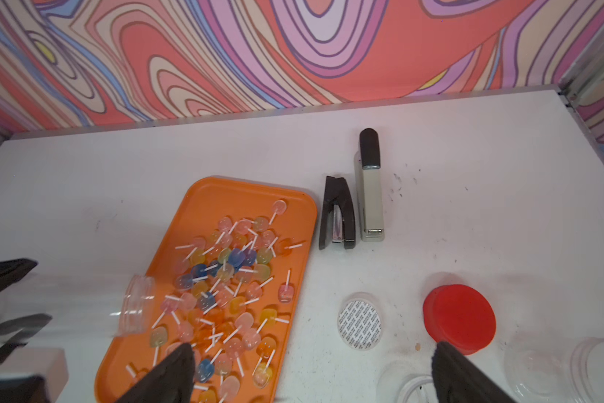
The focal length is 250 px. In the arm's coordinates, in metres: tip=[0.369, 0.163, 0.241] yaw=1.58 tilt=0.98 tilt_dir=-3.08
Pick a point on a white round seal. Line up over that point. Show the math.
White round seal: at (359, 319)
Going straight down, the gripper lands at: (333, 362)
Gap right in the image ≈ 0.033 m
Gap up in the image ≈ 0.045 m
Image right, in the arm's axes = (cos(yaw), sin(yaw)) = (cos(1.58), sin(1.58)) = (-0.009, 1.000)
Image up, in the arm's axes = (-sin(yaw), cos(yaw)) = (-1.000, -0.009)
Move = gap right * image right + gap up * image up = 0.033 * (-0.009, 1.000) + 0.045 * (-1.000, -0.009) = (-0.045, 0.033) m
Goal = tip + move = (0.369, 0.163) + (-0.045, 0.033) = (0.324, 0.196) m
Length of the move = sqrt((-0.045)^2 + 0.033^2) = 0.056 m
Lined up already (within 0.02 m)? 0.056 >= 0.02, so no
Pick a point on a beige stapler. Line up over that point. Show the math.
Beige stapler: at (369, 194)
Going straight down, the gripper lands at: (333, 362)
Gap right in the image ≈ 0.056 m
Gap up in the image ≈ 0.188 m
Image right, in the arm's axes = (cos(yaw), sin(yaw)) = (cos(1.58), sin(1.58)) = (-0.009, 1.000)
Image up, in the arm's axes = (-sin(yaw), cos(yaw)) = (-1.000, -0.009)
Move = gap right * image right + gap up * image up = 0.056 * (-0.009, 1.000) + 0.188 * (-1.000, -0.009) = (-0.189, 0.054) m
Goal = tip + move = (0.369, 0.163) + (-0.189, 0.054) = (0.180, 0.217) m
Length of the move = sqrt((-0.189)^2 + 0.054^2) = 0.197 m
Lined up already (within 0.02 m)? 0.197 >= 0.02, so no
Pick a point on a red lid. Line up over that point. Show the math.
Red lid: at (460, 319)
Going straight down, the gripper lands at: (333, 362)
Gap right in the image ≈ 0.142 m
Gap up in the image ≈ 0.040 m
Image right, in the arm's axes = (cos(yaw), sin(yaw)) = (cos(1.58), sin(1.58)) = (-0.009, 1.000)
Image up, in the arm's axes = (-sin(yaw), cos(yaw)) = (-1.000, -0.009)
Move = gap right * image right + gap up * image up = 0.142 * (-0.009, 1.000) + 0.040 * (-1.000, -0.009) = (-0.041, 0.142) m
Goal = tip + move = (0.369, 0.163) + (-0.041, 0.142) = (0.328, 0.305) m
Length of the move = sqrt((-0.041)^2 + 0.142^2) = 0.148 m
Lined up already (within 0.02 m)? 0.148 >= 0.02, so no
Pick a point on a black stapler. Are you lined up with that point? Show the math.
Black stapler: at (337, 213)
Going straight down, the gripper lands at: (333, 362)
Gap right in the image ≈ 0.011 m
Gap up in the image ≈ 0.174 m
Image right, in the arm's axes = (cos(yaw), sin(yaw)) = (cos(1.58), sin(1.58)) = (-0.009, 1.000)
Image up, in the arm's axes = (-sin(yaw), cos(yaw)) = (-1.000, -0.009)
Move = gap right * image right + gap up * image up = 0.011 * (-0.009, 1.000) + 0.174 * (-1.000, -0.009) = (-0.174, 0.009) m
Goal = tip + move = (0.369, 0.163) + (-0.174, 0.009) = (0.195, 0.172) m
Length of the move = sqrt((-0.174)^2 + 0.009^2) = 0.174 m
Lined up (within 0.02 m)? 0.174 >= 0.02, so no
